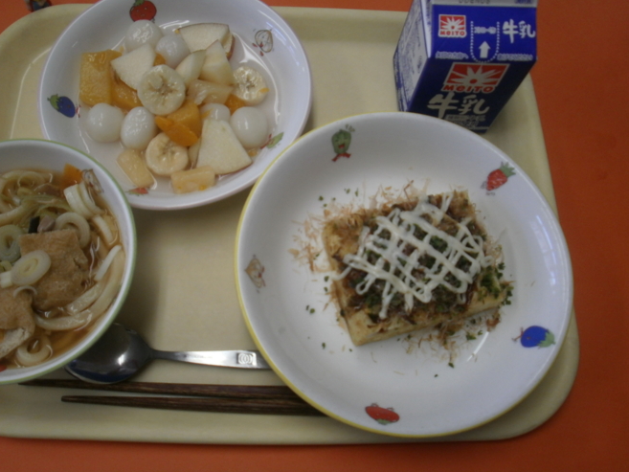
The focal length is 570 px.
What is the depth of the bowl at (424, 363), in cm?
32.5
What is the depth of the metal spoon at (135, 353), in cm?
32.0
